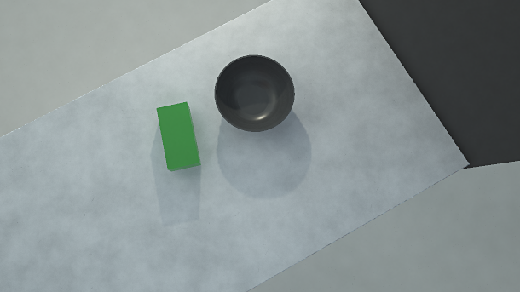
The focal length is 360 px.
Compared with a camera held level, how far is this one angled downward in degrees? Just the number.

80

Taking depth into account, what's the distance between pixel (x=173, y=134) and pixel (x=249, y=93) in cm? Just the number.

18.8

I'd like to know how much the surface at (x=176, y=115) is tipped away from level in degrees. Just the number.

0

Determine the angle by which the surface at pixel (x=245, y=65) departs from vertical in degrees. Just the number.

28

